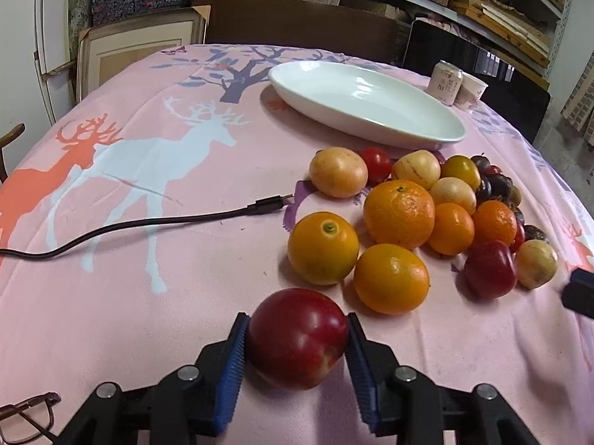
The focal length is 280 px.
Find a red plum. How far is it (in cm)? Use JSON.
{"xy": [298, 343], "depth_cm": 9.3}
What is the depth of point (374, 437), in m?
0.103
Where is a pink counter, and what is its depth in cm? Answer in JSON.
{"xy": [118, 317], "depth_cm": 11.9}
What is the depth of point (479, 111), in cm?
50.8
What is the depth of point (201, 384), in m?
0.073
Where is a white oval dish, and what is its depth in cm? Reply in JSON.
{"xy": [436, 128], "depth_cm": 31.6}
